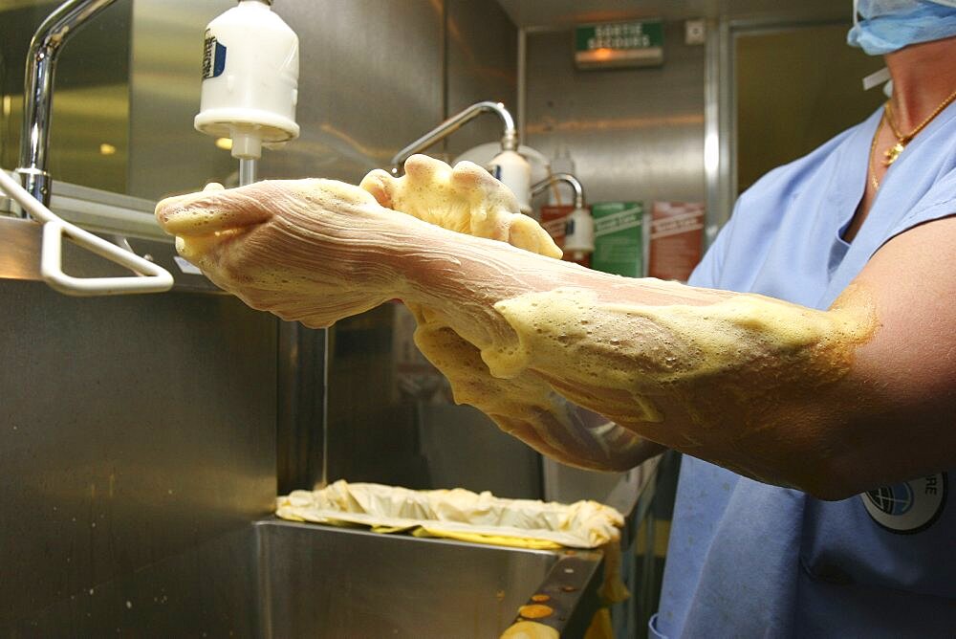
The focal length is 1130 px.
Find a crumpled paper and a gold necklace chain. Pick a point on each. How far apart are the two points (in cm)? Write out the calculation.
Crumpled paper: pixel (456, 514), depth ~ 146.6 cm
Gold necklace chain: pixel (875, 152), depth ~ 116.7 cm
Difference across the image ~ 60.9 cm
Depth difference = 146.6 - 116.7 = 29.9 cm
Total distance = sqrt(difference across the image**2 + depth difference**2) = sqrt(60.9**2 + 29.9**2) = 67.8 cm
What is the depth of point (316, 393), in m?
1.652
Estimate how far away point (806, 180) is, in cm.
126.8
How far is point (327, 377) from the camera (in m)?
1.674
